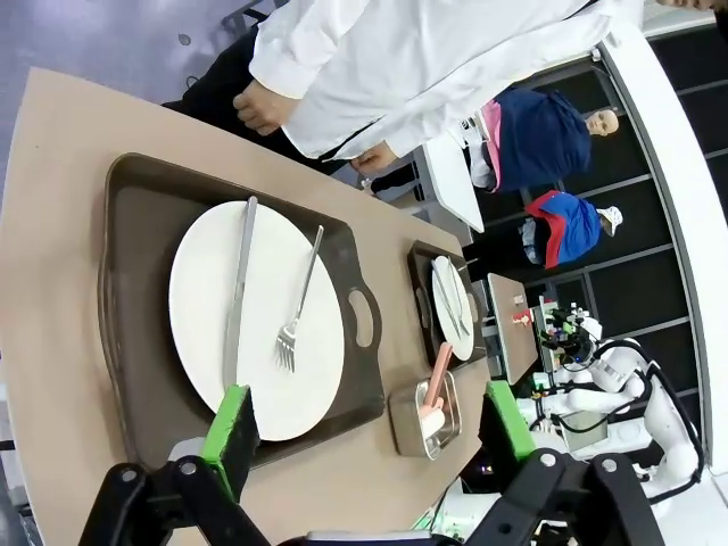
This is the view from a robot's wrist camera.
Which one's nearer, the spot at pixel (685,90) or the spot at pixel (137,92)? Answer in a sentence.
Looking at the spot at pixel (685,90) and the spot at pixel (137,92), the camera sits closer to the spot at pixel (137,92).
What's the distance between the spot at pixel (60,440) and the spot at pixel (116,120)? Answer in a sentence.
The straight-line distance between the spot at pixel (60,440) and the spot at pixel (116,120) is 29.3 centimetres.
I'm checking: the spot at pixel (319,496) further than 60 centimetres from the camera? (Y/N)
N
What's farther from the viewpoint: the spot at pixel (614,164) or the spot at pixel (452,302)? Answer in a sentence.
Between the spot at pixel (614,164) and the spot at pixel (452,302), the one lying at greater depth is the spot at pixel (614,164).
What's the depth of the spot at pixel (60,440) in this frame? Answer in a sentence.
The distance from the camera to the spot at pixel (60,440) is 22.5 centimetres.
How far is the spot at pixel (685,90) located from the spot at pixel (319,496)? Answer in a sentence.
The vector from the spot at pixel (685,90) to the spot at pixel (319,496) has a length of 508.7 centimetres.
